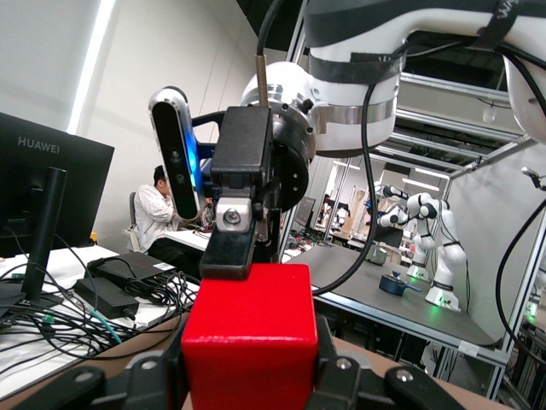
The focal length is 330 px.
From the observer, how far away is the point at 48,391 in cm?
9.9

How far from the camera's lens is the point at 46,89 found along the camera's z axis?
2.315 meters

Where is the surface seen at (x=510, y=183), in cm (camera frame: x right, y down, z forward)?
(152.4, -16.5, 212.5)

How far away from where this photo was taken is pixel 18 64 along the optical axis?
2.113 metres

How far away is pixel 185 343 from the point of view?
0.377ft

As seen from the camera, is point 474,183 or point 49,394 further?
point 474,183

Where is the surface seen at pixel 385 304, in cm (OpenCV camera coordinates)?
(60.5, 52.9, 182.1)

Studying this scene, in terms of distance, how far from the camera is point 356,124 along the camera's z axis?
1.121 ft

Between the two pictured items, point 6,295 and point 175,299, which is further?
point 175,299

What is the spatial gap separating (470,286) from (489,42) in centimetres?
233.9

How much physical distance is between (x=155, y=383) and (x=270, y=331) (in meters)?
0.040

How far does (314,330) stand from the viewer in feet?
0.394

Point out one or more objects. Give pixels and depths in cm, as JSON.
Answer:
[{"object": "block", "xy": [252, 342], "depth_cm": 11.3}]

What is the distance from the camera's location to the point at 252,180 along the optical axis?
0.621 ft

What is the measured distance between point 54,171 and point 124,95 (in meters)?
2.496

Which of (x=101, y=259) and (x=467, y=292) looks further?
(x=467, y=292)

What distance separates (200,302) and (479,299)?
2.351 metres

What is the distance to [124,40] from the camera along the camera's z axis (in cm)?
276.8
